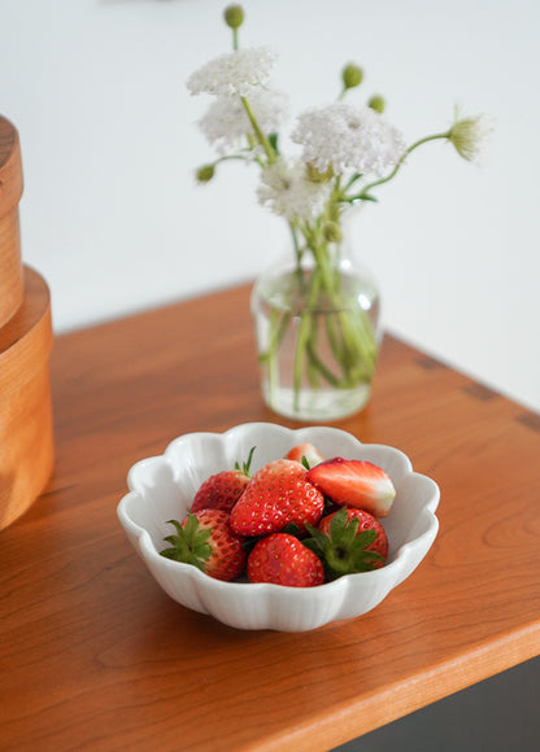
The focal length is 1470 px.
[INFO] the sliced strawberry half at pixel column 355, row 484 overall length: 3.9 cm
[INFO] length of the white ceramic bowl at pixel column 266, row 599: 14.2 cm
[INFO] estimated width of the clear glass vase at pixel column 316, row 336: 6.9 cm
